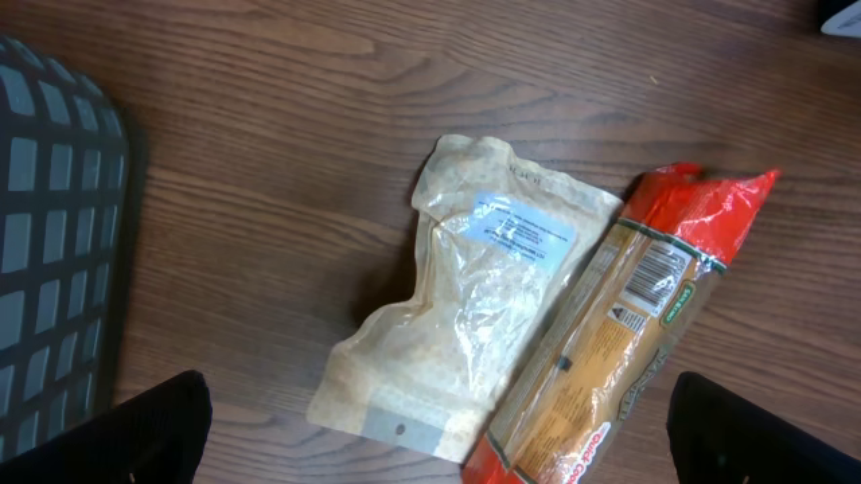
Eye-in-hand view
Q1. If the packet near <513, 219> were moved slightly rightward in the frame, would it get farther from the printed barcode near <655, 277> in the image?
A1. no

Q2. Which arrow key, right or left, moves a cursor on this image from the packet near <513, 219> toward the printed barcode?
A2. right

